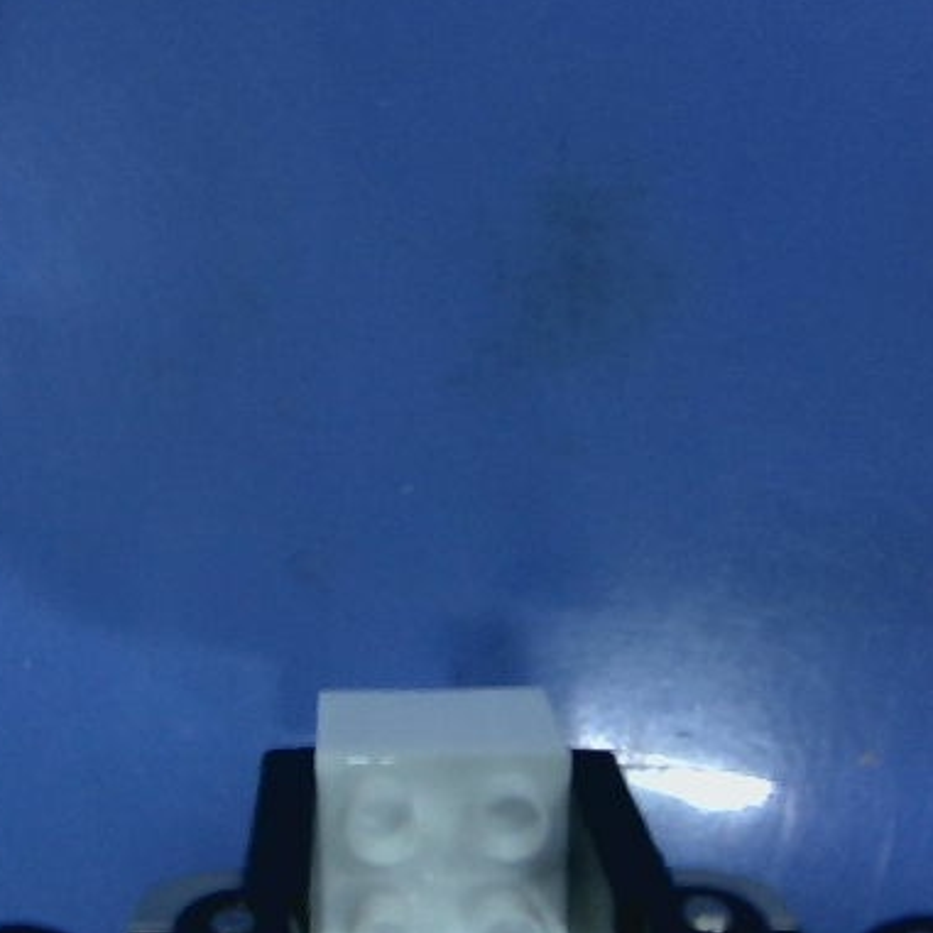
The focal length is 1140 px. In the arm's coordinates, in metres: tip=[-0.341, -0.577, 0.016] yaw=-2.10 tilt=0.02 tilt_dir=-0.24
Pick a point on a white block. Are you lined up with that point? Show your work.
White block: at (439, 880)
Spot straight below the gripper: (449, 808)
Error right in the image ≈ -0.002 m
Error up in the image ≈ 0.000 m
Image right, in the arm's axes = (cos(yaw), sin(yaw)) = (cos(-2.10), sin(-2.10)) = (-0.505, -0.863)
Image up, in the arm's axes = (-sin(yaw), cos(yaw)) = (0.863, -0.505)
Move = error right × image right + error up × image up = -0.002 × (-0.505, -0.863) + 0.000 × (0.863, -0.505) = (0.001, 0.002) m
New position = tip + move = (-0.341, -0.577) + (0.001, 0.002) = (-0.340, -0.575) m
Length of the move = √(0.001² + 0.002²) = 0.002 m
Lined up (within 0.02 m)? 0.002 < 0.02, so yes
